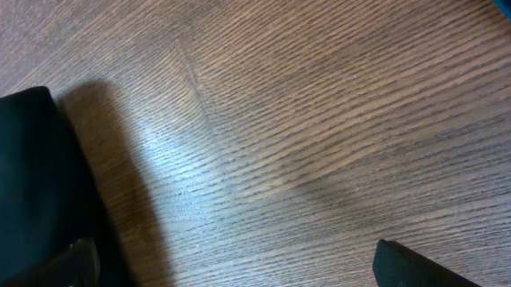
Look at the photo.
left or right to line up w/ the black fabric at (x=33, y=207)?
left

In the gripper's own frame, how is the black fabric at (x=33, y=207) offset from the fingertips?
left by 0.127 m, down by 0.034 m, forward by 0.069 m

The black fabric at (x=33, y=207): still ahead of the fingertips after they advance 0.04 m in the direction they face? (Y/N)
Y

